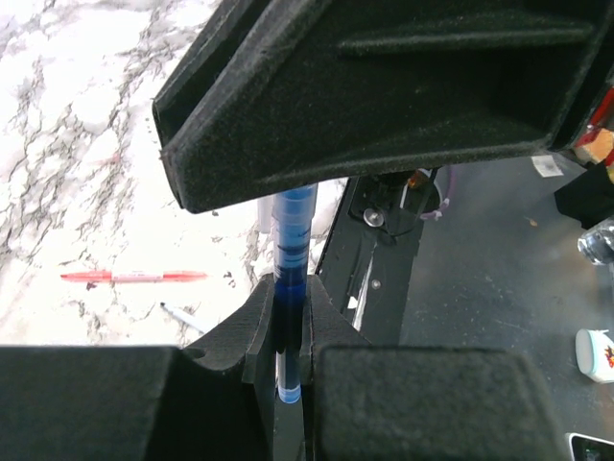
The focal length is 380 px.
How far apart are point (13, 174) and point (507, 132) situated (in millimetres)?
473

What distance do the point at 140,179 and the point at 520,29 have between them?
0.44 meters

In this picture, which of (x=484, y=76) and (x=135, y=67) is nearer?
(x=484, y=76)

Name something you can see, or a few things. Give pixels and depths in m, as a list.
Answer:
- dark blue pen (293, 241): 0.099 m

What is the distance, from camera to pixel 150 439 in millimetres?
31

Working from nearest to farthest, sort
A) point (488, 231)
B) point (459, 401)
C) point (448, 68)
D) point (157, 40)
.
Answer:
point (459, 401) < point (448, 68) < point (157, 40) < point (488, 231)

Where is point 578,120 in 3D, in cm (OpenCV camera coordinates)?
(5.6, -2.4, 7.8)

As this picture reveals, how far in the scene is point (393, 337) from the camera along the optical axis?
45.9 cm

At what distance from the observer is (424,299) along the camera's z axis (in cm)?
50.1

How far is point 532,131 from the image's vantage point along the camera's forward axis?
0.08 metres

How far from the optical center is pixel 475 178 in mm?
655

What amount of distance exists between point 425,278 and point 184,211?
32.7cm

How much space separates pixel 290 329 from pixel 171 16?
62.0 cm

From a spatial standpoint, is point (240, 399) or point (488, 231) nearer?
point (240, 399)

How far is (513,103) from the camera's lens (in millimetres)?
83

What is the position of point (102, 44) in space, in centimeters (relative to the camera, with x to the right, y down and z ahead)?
(-28.3, -25.9, 50.6)

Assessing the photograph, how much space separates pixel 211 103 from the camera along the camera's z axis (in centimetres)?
6.0

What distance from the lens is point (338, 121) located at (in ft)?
0.23
